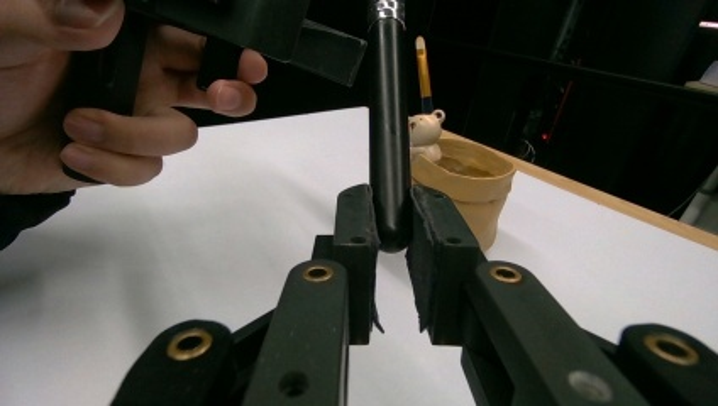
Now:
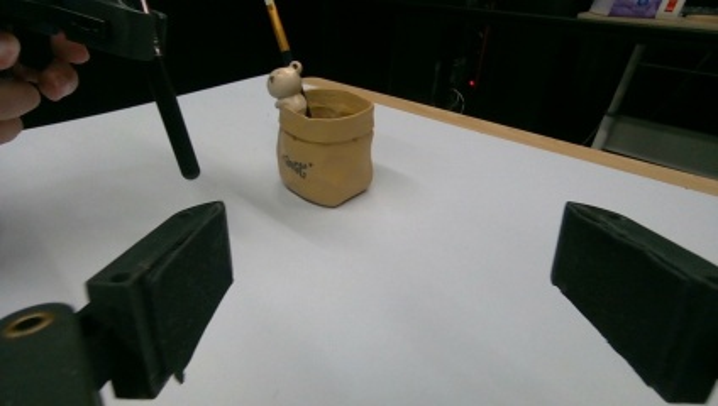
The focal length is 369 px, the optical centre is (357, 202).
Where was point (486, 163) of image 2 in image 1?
[612, 241]
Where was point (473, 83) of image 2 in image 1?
[546, 137]
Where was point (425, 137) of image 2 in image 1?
[537, 200]
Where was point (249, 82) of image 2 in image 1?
[346, 112]
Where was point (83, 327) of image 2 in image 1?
on the gripper
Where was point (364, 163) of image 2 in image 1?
[493, 226]
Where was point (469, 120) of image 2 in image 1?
[575, 185]
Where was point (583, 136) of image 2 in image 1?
[669, 208]
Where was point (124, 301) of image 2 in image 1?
on the gripper
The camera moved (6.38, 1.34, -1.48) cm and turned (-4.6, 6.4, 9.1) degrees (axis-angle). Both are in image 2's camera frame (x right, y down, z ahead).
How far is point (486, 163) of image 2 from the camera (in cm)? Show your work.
In image 1: (612, 241)
Lens distortion: small
Corrected for the turn = (612, 241) rotated by (4.6, -6.4, -9.1) degrees = (556, 175)
Shift in x = 556 - 486 = 70 px
Pixels from centre = 556 - 357 = 199 px
Depth = (focal length * move right - pixels from centre * move ahead) / shift = (369 * 6.38 - 199 * (-1.48)) / 70 = (2354.22 - (-294.52)) / 70 = 2648.74 / 70 = 37.8 cm
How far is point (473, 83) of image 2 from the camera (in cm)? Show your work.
In image 1: (546, 137)
Lens distortion: small
Corrected for the turn = (546, 137) rotated by (4.6, -6.4, -9.1) degrees = (486, 85)
Shift in x = 486 - 473 = 13 px
Pixels from centre = 486 - 357 = 129 px
Depth = (focal length * move right - pixels from centre * move ahead) / shift = (369 * 6.38 - 129 * (-1.48)) / 13 = (2354.22 - (-190.92)) / 13 = 2545.14 / 13 = 195.8 cm
